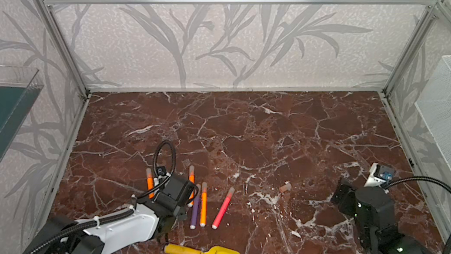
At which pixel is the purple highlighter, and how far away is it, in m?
(196, 205), 0.926 m
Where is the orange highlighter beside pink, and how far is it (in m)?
(204, 198), 0.945 m
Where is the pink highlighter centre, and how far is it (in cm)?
(218, 219), 90.8 cm
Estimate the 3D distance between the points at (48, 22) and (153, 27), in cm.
32.1
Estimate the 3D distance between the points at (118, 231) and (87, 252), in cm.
8.8
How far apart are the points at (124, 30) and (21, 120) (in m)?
0.475
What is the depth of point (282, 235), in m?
0.887
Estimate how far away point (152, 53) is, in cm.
115.6
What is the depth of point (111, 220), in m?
0.546
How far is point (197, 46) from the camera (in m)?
1.138
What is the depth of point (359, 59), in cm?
118.2
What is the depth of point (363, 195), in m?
0.639
